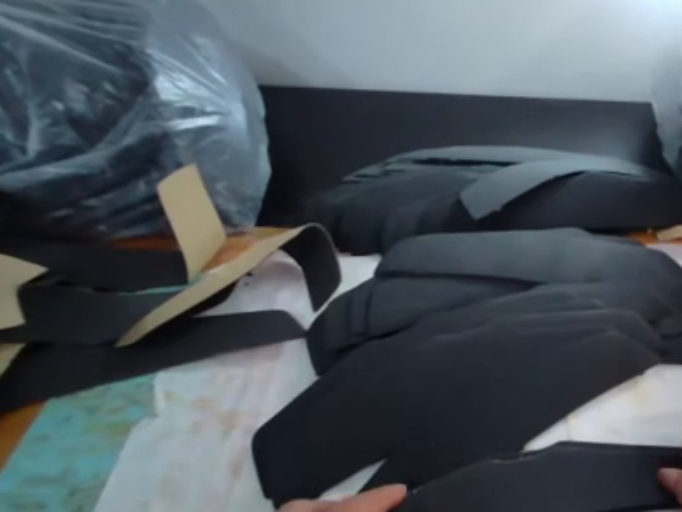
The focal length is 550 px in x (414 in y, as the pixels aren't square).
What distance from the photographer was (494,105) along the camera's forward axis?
55.9cm

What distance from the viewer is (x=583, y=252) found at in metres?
0.349

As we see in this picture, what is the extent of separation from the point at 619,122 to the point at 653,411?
0.396 meters

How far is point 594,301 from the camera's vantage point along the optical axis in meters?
0.316

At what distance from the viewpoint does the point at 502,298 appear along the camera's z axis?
1.078 ft

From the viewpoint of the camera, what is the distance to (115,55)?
44.2 centimetres

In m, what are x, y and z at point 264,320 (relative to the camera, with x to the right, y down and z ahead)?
(-0.043, 0.054, 0.392)

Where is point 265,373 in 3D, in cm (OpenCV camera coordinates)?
(-4.2, 9.3, 37.0)

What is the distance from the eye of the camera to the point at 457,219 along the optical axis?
40.6 centimetres

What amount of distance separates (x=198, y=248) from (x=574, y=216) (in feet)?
0.838

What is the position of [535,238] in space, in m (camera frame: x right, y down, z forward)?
(0.122, -0.019, 0.361)

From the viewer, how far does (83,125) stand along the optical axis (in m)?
0.442

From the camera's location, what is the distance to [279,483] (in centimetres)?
30.5

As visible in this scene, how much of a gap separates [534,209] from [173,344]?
25.5cm

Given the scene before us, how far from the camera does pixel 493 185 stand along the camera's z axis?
398 millimetres
